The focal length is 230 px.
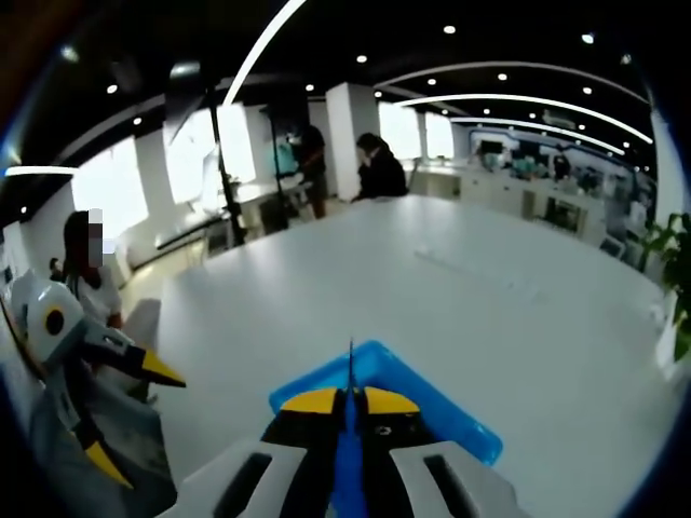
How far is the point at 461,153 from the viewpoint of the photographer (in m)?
4.865

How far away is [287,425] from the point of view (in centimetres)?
6.5

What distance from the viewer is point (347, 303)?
37.8 centimetres

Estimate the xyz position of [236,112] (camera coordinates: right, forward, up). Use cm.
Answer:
(-191.7, 286.8, 282.3)

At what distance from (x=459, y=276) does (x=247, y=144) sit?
4162 mm

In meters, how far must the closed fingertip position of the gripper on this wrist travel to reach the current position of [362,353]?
0.100

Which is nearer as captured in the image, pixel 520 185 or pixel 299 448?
pixel 299 448

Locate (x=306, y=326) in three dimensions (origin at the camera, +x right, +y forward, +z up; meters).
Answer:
(-0.063, 0.337, -0.077)

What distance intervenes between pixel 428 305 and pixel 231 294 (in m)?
0.383

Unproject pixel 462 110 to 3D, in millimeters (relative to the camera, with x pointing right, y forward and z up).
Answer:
(2864, 4067, 4128)

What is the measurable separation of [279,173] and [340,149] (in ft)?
8.190

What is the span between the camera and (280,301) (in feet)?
1.310

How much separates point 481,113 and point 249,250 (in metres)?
6.320

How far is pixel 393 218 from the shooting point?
30.15 inches

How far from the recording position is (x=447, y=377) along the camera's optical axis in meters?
0.231

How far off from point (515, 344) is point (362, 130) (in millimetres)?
4044

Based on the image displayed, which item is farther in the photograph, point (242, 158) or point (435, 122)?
point (435, 122)

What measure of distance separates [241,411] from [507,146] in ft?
19.670

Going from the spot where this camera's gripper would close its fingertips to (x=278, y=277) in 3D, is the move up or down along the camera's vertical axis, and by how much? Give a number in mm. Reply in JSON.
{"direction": "up", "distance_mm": 57}

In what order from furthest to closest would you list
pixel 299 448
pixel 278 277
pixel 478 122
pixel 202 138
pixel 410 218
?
pixel 478 122 > pixel 202 138 > pixel 410 218 > pixel 278 277 > pixel 299 448

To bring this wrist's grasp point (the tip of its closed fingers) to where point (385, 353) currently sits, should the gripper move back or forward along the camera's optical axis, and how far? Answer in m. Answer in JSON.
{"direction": "forward", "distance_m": 0.084}

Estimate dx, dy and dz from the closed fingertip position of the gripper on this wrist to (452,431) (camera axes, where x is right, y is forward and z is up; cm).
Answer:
(8.7, 2.5, -7.4)

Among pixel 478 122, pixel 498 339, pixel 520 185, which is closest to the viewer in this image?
pixel 498 339

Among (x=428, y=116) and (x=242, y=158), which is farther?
(x=428, y=116)

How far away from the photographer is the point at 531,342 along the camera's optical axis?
240 millimetres

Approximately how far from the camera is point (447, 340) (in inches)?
11.04

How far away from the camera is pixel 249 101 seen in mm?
2892
